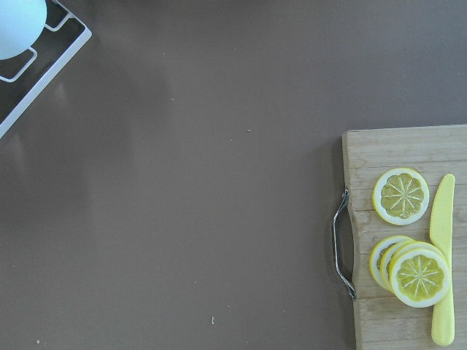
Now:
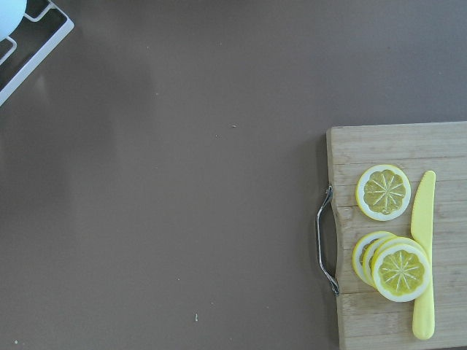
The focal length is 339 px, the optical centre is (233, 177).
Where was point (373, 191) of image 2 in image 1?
[390, 195]
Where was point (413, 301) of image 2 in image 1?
[432, 307]
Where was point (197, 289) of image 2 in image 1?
[213, 292]
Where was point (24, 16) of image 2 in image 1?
[44, 26]
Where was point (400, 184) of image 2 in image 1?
[418, 187]
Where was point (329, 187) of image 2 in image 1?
[345, 191]
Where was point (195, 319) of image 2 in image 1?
[212, 322]
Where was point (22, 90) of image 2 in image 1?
[42, 97]
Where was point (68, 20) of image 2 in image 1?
[86, 28]
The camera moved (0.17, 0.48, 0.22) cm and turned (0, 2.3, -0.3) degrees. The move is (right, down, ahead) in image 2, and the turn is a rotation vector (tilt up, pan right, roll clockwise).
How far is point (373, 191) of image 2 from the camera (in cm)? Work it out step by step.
In image 1: (390, 195)
Lens distortion: small
Corrected for the turn = (390, 195) rotated by (0, -2.3, 0.3) degrees = (374, 195)
Parallax in y = 195 − 191 = 4 px, too small to triangulate
Depth ≈ 35.3 cm
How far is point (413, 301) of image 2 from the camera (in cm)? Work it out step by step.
In image 1: (432, 307)
Lens distortion: small
Corrected for the turn = (432, 307) rotated by (0, -2.3, 0.3) degrees = (413, 305)
Parallax in y = 305 − 301 = 4 px, too small to triangulate
Depth ≈ 35.0 cm
